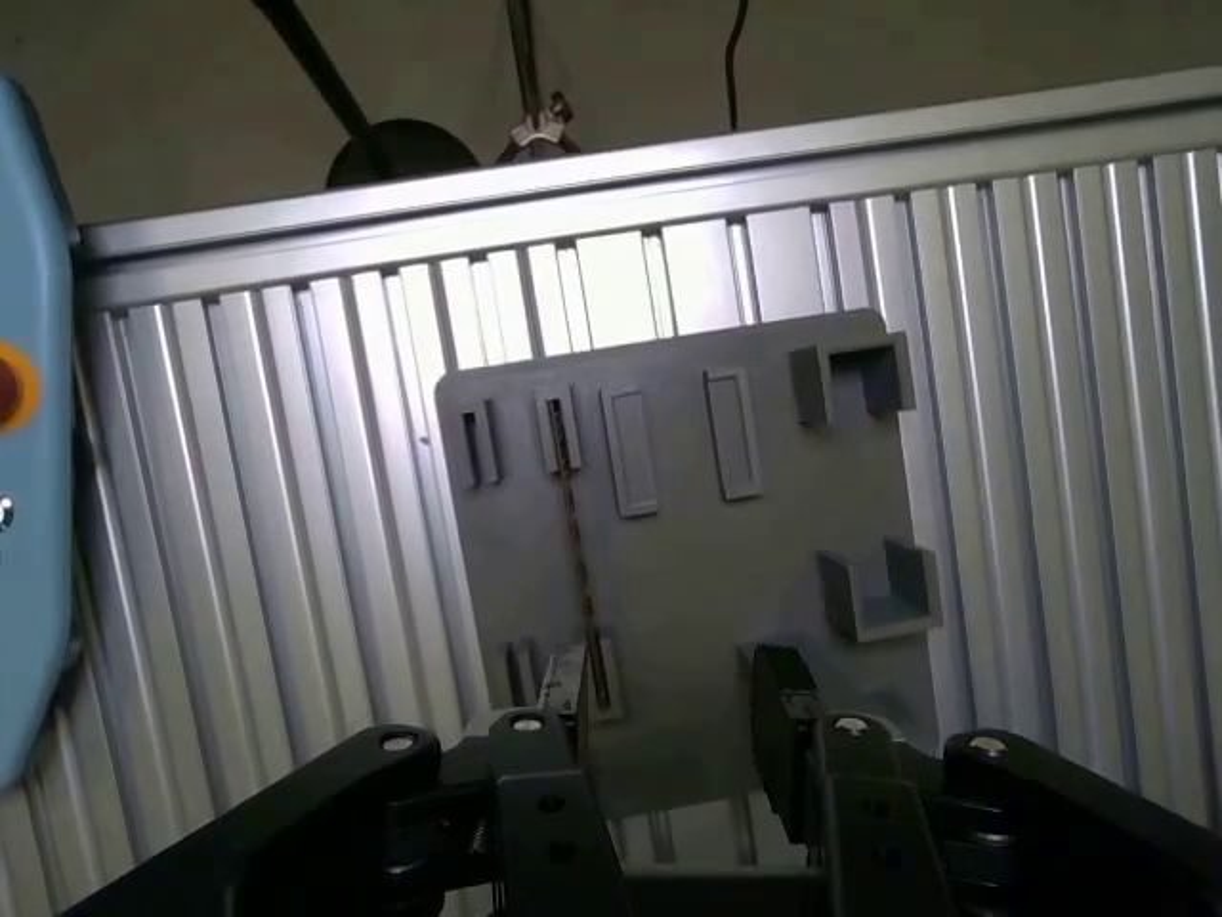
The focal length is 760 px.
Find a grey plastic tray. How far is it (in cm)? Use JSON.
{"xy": [739, 488], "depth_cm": 33.6}
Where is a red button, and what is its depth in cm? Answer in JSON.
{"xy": [10, 386], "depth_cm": 28.3}
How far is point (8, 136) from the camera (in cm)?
28.1
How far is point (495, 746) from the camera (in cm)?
10.5
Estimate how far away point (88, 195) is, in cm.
104.5
